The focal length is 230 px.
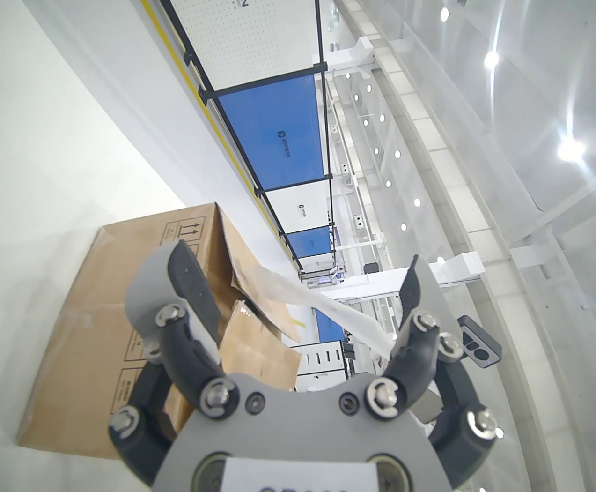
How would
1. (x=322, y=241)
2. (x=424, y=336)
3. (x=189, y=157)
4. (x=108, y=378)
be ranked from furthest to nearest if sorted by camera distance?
(x=322, y=241) → (x=189, y=157) → (x=108, y=378) → (x=424, y=336)

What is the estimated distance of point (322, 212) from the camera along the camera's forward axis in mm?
3917

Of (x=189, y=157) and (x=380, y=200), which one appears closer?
(x=189, y=157)

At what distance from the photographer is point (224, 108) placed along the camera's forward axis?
2.16 meters

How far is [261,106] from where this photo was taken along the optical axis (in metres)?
2.18

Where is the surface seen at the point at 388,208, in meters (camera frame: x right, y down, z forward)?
(3.473, -1.418, 8.437)

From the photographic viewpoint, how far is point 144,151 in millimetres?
1181

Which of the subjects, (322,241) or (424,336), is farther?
(322,241)

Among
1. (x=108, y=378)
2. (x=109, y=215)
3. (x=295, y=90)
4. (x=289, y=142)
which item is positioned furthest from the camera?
(x=289, y=142)

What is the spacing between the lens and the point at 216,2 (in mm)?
1459

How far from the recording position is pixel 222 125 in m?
2.36

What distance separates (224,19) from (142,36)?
0.64 metres

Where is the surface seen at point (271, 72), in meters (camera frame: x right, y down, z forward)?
(-0.235, -1.527, 1.924)

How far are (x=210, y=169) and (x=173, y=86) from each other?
0.63 meters

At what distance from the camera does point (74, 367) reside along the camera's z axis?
7.17 inches

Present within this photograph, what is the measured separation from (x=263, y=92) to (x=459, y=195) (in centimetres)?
669.8

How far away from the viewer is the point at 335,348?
9.846 feet

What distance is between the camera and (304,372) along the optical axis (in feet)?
9.56

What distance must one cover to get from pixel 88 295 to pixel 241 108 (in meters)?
2.43

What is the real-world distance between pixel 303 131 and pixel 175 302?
274.4 cm

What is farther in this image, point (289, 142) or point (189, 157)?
point (289, 142)

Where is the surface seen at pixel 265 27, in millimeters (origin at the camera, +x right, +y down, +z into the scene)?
(-258, -1675, 1629)

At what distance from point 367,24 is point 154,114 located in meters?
11.31
